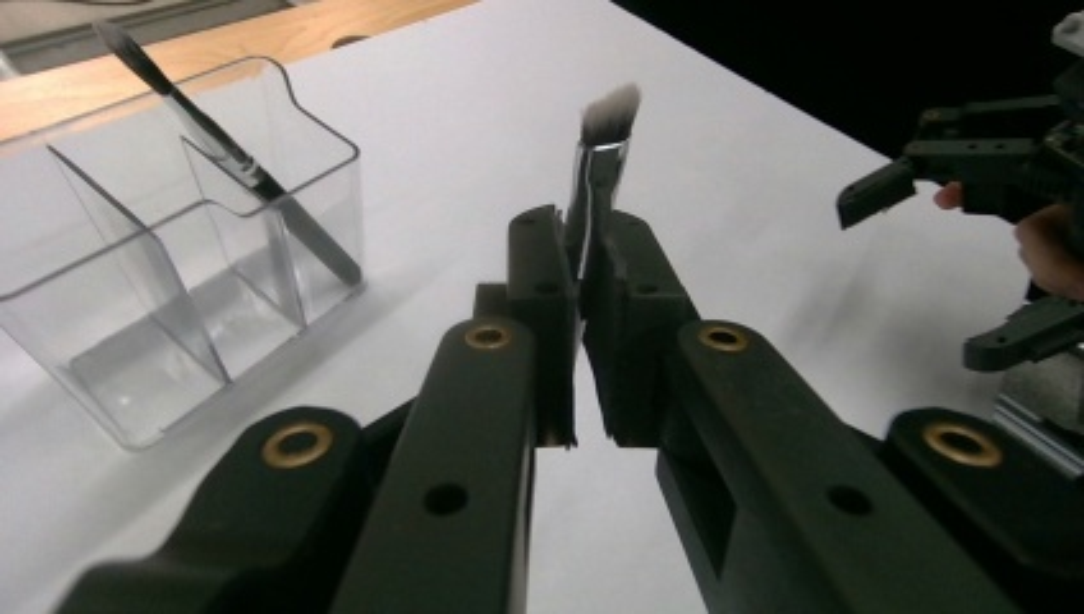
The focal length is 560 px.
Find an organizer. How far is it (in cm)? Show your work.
Position in the image: (167, 277)
Endpoints: (16, 340), (313, 118)
Size in pixels = sqrt((313 - 16)**2 + (340 - 118)**2) = 371 px
Physical size ~ 13.1 cm
Depth = focal length * physical size / size in pixels = 560 * 13.1 / 371 = 19.8 cm
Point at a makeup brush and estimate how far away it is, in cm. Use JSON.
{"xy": [228, 152], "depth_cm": 21.5}
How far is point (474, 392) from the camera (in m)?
0.07
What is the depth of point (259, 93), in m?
0.24
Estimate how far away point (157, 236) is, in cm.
16.9
